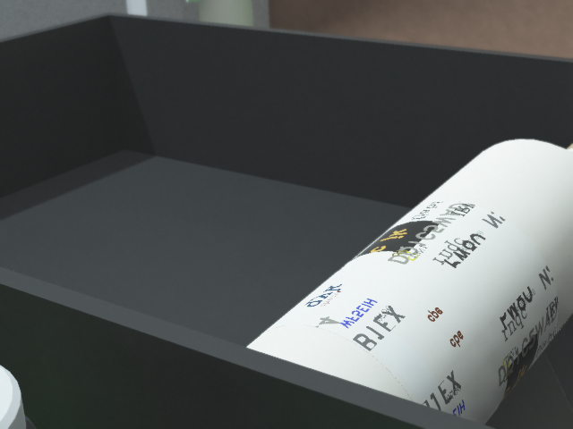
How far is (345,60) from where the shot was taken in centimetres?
71.9

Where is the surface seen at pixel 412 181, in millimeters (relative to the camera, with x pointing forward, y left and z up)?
(719, -88, 23)

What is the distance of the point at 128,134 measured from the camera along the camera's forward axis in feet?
2.882

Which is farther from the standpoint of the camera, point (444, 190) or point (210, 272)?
point (210, 272)

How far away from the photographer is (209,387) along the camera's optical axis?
0.313 m

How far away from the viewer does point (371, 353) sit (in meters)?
0.365

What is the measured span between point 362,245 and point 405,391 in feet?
1.021

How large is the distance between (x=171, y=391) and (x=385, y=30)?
418.7cm

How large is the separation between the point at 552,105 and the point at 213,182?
278 millimetres

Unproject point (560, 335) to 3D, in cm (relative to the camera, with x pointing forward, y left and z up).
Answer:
(54.6, -14.6, -6.5)

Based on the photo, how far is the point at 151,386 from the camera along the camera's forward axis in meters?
0.330

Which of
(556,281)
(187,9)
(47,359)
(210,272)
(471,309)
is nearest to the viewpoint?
(47,359)

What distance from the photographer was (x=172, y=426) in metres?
0.330

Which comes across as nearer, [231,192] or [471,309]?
[471,309]

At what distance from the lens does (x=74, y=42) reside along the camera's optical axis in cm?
82.0

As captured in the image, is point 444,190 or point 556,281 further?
point 444,190

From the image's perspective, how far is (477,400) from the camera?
393 mm

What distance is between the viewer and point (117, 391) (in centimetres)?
34.2

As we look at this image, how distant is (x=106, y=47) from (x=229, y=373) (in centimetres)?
59.0

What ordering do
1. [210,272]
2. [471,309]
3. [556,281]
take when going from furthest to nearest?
[210,272] > [556,281] > [471,309]

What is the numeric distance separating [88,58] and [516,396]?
49.5 cm

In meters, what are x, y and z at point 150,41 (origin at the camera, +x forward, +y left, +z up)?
(0.826, 0.109, 0.140)

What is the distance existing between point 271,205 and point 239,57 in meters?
0.119
